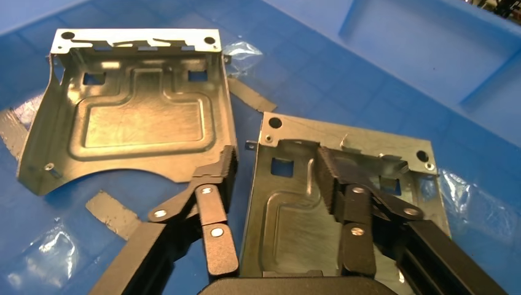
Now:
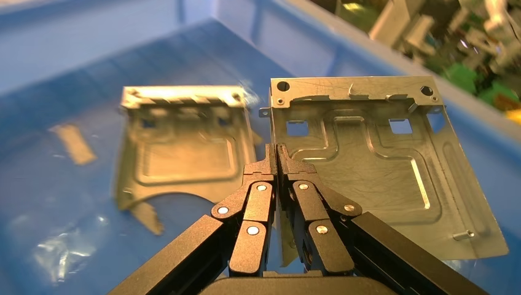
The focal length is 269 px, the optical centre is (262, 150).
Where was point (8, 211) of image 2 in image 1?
out of view
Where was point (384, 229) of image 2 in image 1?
on the gripper
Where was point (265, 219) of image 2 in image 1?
on the gripper
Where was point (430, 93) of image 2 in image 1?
moved
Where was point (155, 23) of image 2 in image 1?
out of view
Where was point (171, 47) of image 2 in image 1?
out of view
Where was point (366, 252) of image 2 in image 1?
on the gripper
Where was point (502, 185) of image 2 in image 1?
out of view
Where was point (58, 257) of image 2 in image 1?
out of view
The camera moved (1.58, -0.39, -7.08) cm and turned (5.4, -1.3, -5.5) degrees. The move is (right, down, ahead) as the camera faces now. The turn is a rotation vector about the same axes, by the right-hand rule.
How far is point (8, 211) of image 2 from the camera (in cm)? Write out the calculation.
In image 1: out of view, so can't triangulate
Depth ≈ 21.5 cm
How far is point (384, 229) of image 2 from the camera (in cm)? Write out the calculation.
In image 1: it moves with the camera, so can't triangulate
Depth ≈ 8.8 cm
